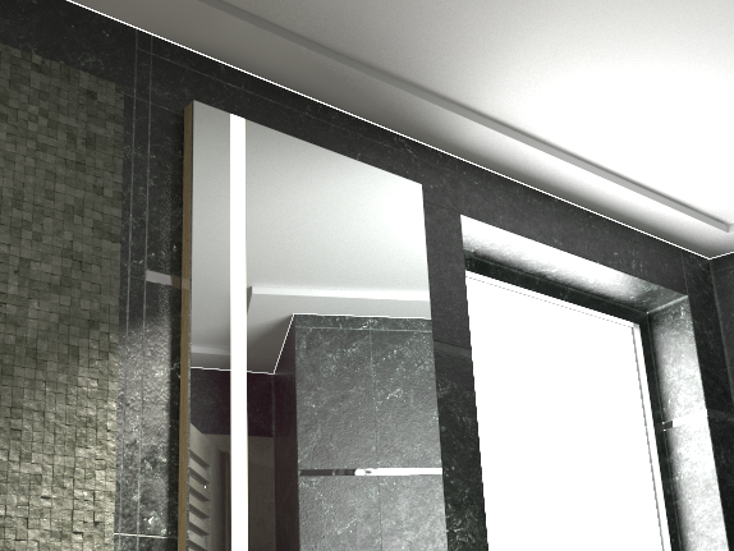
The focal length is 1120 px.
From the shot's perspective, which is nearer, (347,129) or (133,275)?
(133,275)

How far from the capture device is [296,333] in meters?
2.59

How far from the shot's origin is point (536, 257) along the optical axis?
344 centimetres

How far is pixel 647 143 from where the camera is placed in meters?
3.26

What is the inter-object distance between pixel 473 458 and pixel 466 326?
37 centimetres

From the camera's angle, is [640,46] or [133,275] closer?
[133,275]

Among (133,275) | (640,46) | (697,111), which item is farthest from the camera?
(697,111)

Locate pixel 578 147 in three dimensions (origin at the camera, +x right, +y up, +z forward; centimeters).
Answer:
(63, 38, 327)

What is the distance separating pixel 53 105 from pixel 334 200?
685 mm

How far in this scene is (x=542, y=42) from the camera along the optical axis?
9.21ft

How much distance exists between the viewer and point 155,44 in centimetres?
271

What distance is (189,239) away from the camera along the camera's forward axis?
2.51 meters

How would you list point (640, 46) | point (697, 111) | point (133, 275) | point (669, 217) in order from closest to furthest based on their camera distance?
point (133, 275), point (640, 46), point (697, 111), point (669, 217)

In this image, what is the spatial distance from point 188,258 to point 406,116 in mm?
835

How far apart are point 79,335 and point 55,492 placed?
322mm

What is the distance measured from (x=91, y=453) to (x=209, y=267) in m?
0.49

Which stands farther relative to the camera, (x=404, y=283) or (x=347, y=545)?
(x=404, y=283)

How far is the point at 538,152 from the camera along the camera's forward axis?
3237 mm

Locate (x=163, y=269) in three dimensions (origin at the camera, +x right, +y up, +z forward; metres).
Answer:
(-0.43, 0.01, 2.49)

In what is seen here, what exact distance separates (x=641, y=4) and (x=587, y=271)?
109cm

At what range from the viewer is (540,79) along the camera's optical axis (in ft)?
9.69

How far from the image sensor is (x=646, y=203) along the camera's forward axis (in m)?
3.54

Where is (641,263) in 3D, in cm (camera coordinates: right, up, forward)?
(91, 4, 365)
